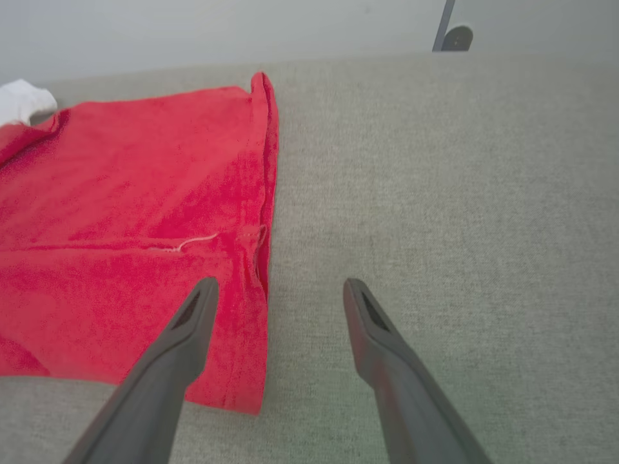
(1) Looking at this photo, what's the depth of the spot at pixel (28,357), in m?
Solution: It's roughly 0.164 m from the lens.
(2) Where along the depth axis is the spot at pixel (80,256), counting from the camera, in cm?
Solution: That's 18.5 cm.
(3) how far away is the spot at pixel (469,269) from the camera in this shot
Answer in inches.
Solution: I'd say 7.8 in.
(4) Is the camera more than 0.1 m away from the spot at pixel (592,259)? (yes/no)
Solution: yes
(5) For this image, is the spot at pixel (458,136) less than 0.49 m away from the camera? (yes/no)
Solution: yes
